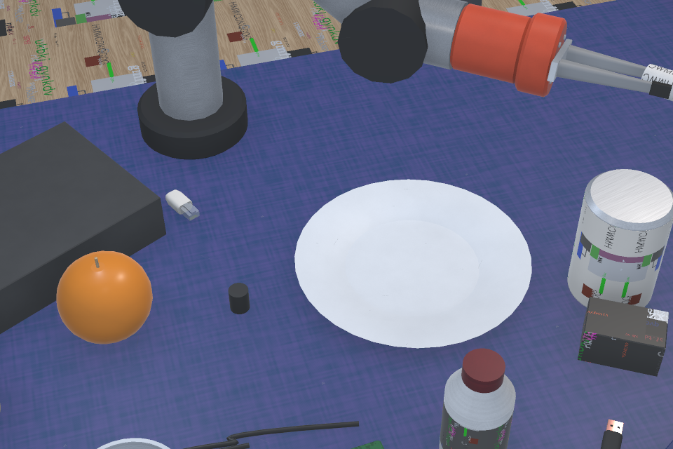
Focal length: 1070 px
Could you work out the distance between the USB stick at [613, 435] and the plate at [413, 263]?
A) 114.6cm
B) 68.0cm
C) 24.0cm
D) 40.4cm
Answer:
C)
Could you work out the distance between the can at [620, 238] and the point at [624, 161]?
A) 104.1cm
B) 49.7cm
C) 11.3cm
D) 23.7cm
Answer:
D)
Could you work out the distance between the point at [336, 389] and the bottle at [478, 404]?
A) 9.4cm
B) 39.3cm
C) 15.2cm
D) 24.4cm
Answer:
C)
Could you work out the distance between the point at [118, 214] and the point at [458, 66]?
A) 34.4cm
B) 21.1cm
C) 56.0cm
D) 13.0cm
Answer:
A)
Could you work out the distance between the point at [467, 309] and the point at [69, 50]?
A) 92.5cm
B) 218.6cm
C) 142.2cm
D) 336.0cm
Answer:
B)
